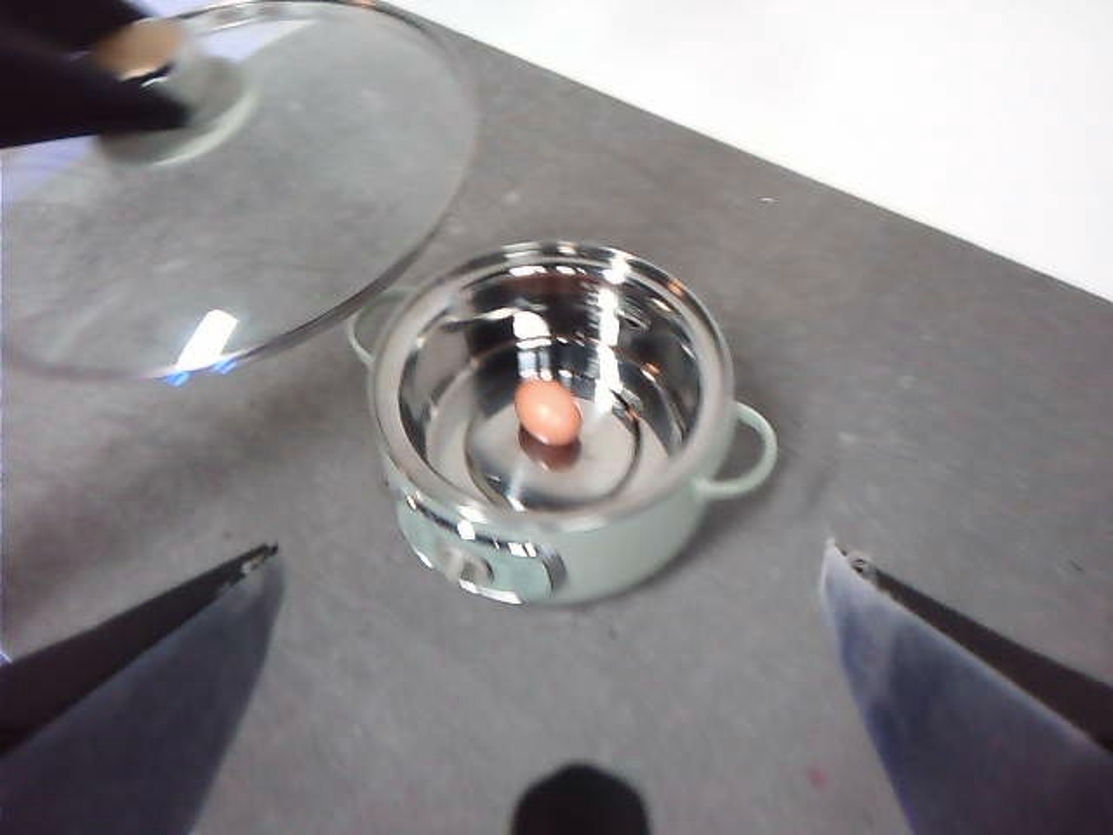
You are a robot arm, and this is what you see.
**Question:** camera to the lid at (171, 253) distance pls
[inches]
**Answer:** 30 inches

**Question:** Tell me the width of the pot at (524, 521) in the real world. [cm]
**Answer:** 23 centimetres

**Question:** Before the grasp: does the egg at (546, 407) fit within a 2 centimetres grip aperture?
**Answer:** nope

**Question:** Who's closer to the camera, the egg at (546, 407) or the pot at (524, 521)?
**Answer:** the pot

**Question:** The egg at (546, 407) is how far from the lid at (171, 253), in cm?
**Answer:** 44 centimetres

